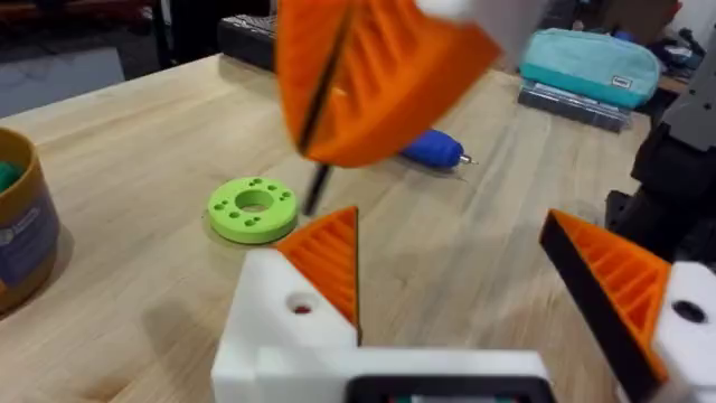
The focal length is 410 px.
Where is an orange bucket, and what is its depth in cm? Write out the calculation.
Location: (28, 214)
Edges: (29, 141), (29, 294)
Apparent span = 294 - 141 = 153 px
Real span ≈ 11.5 cm
Distance from the camera = focal length × real span / apparent span = 410 × 11.5 / 153 = 30.8 cm
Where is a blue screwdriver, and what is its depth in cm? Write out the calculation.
Location: (436, 151)
Edges: (435, 167), (447, 135)
Apparent span = √((447 - 435)² + (167 - 135)²) = 34 px
Real span ≈ 4.4 cm
Distance from the camera = focal length × real span / apparent span = 410 × 4.4 / 34 = 53.1 cm
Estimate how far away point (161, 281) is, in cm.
34.2
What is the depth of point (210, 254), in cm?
37.2
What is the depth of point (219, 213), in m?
0.389
